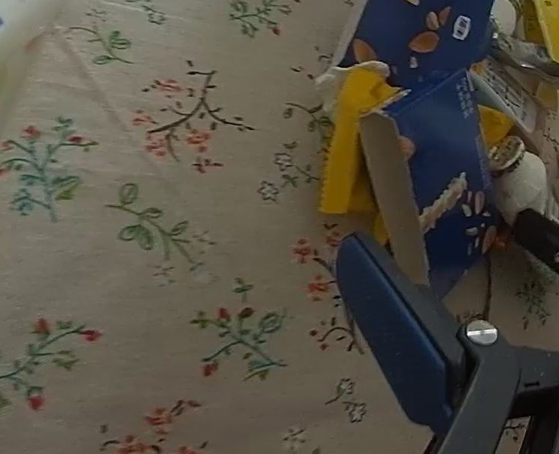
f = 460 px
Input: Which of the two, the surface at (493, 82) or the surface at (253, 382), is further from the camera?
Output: The surface at (493, 82)
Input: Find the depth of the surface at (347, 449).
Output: 19.0 centimeters
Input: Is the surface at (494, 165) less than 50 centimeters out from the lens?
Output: Yes
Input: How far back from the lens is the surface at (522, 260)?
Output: 27.1 centimeters
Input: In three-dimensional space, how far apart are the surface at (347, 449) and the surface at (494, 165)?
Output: 15.3 centimeters
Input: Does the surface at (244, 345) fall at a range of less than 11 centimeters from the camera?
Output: No
